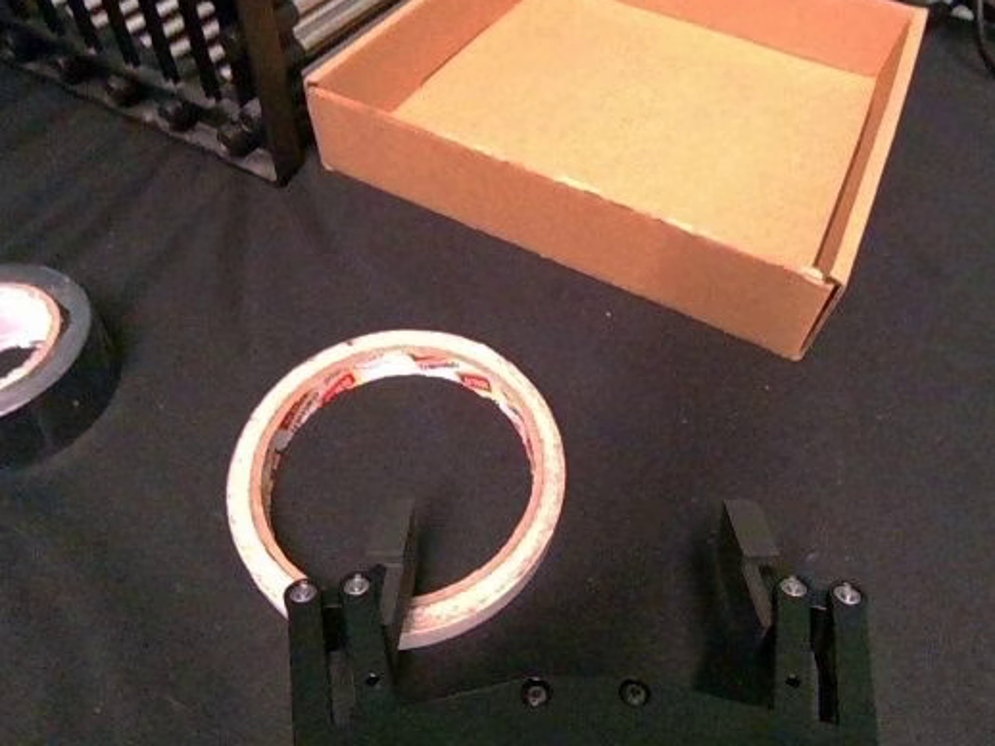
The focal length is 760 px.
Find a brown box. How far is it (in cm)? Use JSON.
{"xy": [646, 110], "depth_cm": 34.6}
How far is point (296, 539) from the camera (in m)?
0.205
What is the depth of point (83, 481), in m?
0.211
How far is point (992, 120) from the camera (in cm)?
36.1
